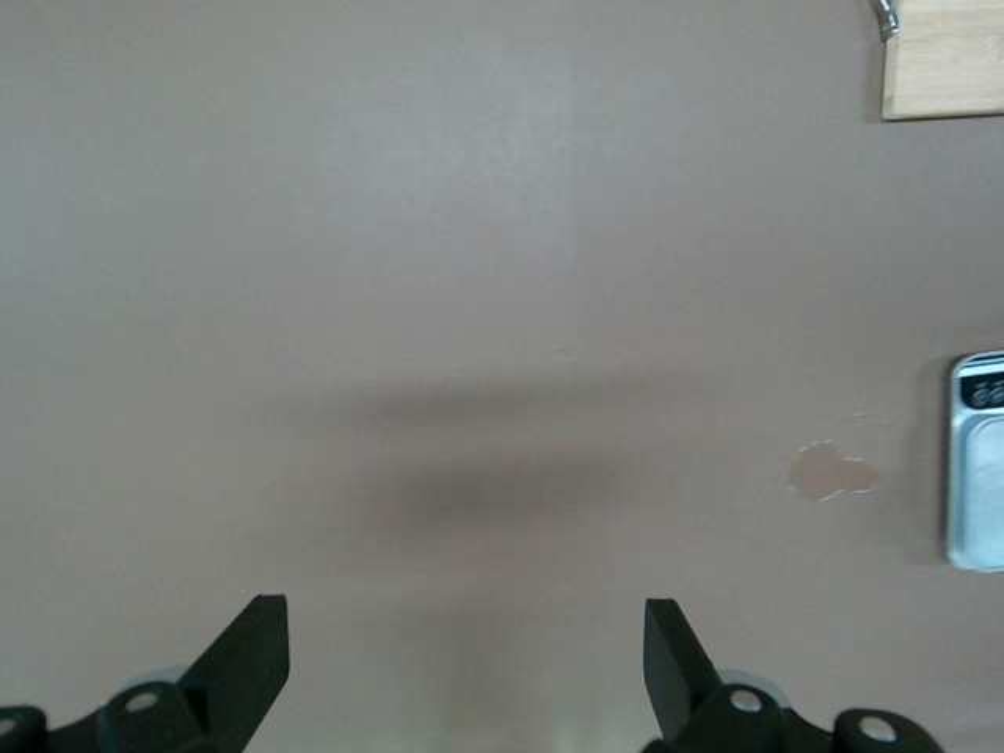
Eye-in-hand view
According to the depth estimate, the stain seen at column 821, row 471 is 55.8 cm from the camera.
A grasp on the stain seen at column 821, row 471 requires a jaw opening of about 4.6 cm.
